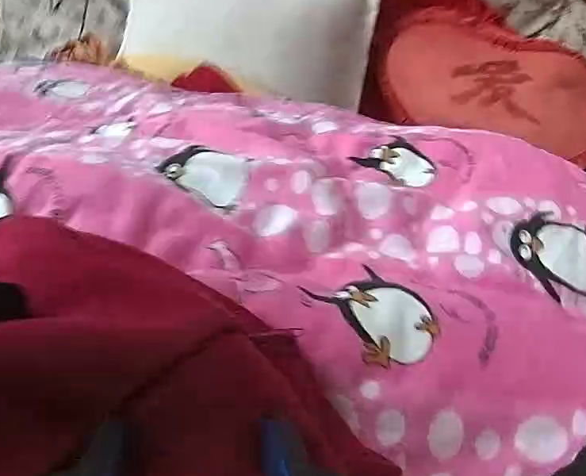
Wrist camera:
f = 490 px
**Question:** How much depth separates the point at <210, 324> from the point at <346, 351>?
**Answer:** 0.024 m

**Question:** How much depth separates the point at <224, 150> from the point at <400, 134>?
**Answer:** 0.043 m

**Question:** How much depth separates the point at <378, 390> from the point at <158, 151>?
**Answer:** 0.115 m

**Question:** i need the depth for the point at <111, 63>
**Answer:** 0.651 m

**Question:** Estimate the distance that separates the point at <378, 390> and the point at <346, 351>.
**Answer:** 0.020 m

**Question:** Straight-line distance, the point at <158, 151> to the point at <400, 134>?
**Answer:** 0.153 m

